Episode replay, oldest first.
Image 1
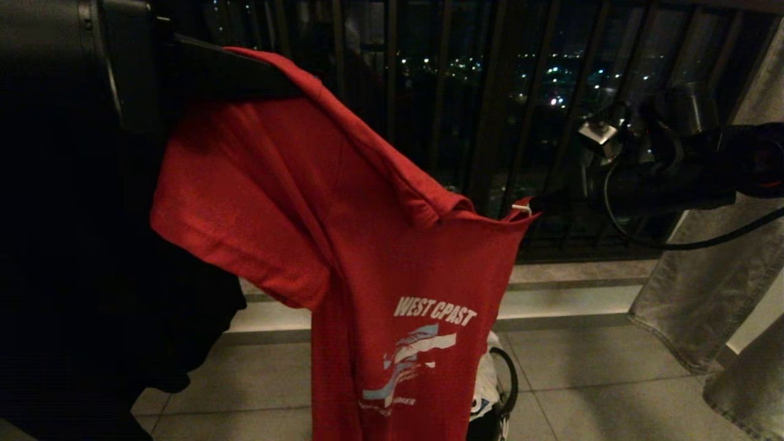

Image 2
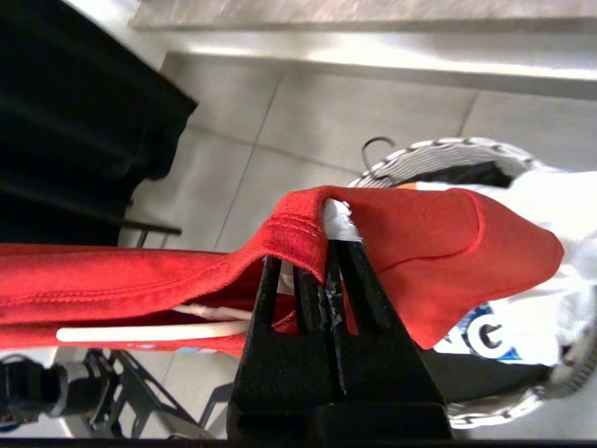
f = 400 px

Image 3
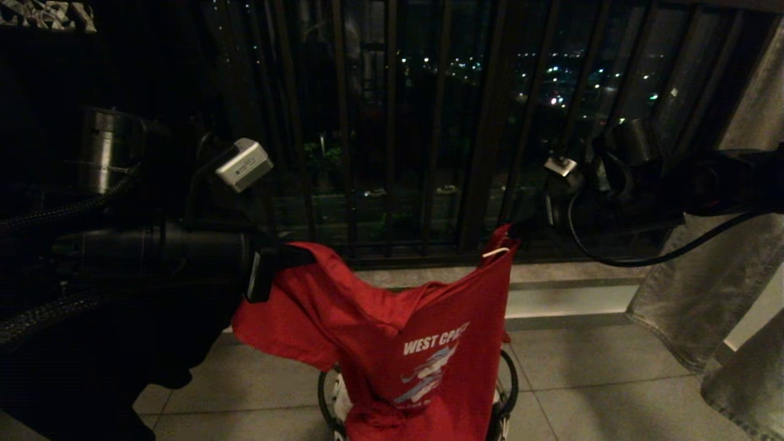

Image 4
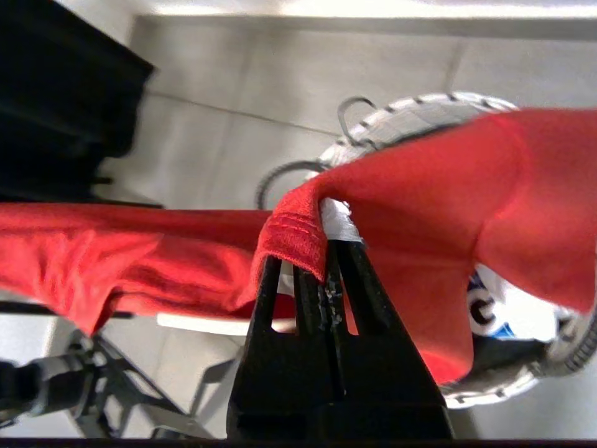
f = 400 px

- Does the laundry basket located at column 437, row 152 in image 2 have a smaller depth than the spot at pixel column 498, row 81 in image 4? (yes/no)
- yes
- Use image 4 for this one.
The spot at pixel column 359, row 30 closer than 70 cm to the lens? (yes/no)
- no
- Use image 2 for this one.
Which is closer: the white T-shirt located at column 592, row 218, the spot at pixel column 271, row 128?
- the white T-shirt located at column 592, row 218
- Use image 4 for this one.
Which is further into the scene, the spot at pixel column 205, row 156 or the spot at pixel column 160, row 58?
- the spot at pixel column 160, row 58
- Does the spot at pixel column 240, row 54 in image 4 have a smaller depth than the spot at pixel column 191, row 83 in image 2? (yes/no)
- yes
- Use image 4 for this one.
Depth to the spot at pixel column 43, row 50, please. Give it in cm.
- 44.6 cm
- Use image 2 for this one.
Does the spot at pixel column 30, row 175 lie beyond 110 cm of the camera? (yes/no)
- no
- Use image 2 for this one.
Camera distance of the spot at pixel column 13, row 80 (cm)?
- 44.0 cm
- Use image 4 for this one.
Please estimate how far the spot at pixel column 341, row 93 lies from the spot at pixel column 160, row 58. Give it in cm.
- 85.7 cm
